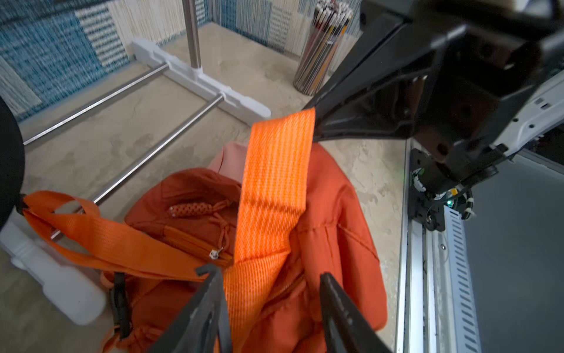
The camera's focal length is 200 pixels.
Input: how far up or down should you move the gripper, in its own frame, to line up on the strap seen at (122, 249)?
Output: 3.7 inches down
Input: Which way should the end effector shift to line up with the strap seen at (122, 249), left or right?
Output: left
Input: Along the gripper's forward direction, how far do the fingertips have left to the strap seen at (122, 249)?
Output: 4.2 inches
